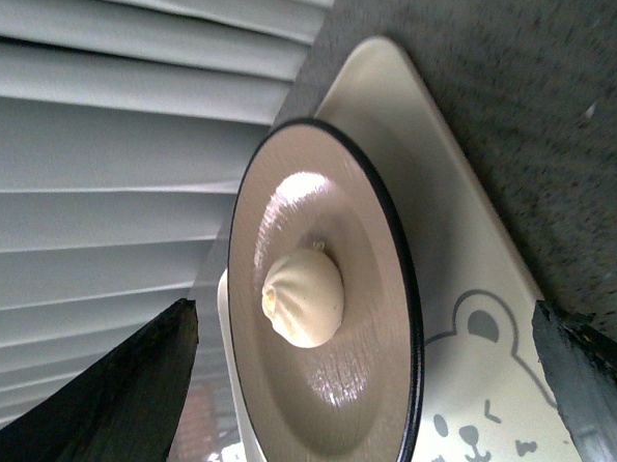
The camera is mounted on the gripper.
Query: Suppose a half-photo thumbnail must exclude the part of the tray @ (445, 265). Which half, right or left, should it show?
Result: Left.
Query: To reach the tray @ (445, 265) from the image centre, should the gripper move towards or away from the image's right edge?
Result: Towards.
